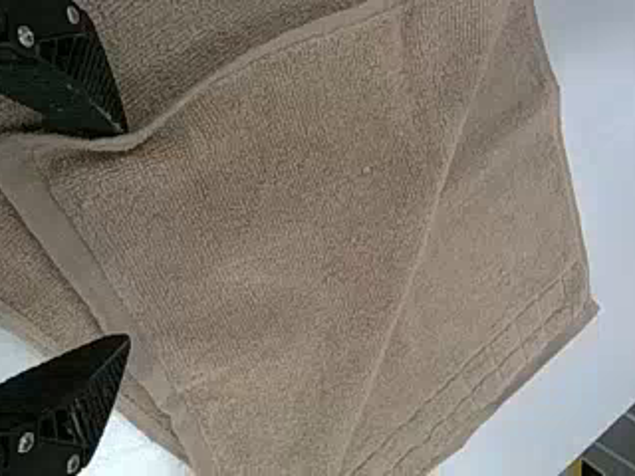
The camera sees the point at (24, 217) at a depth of 179 millimetres.
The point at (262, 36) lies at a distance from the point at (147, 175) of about 87 millimetres.
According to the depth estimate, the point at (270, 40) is 208 millimetres from the camera.
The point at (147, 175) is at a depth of 196 millimetres.
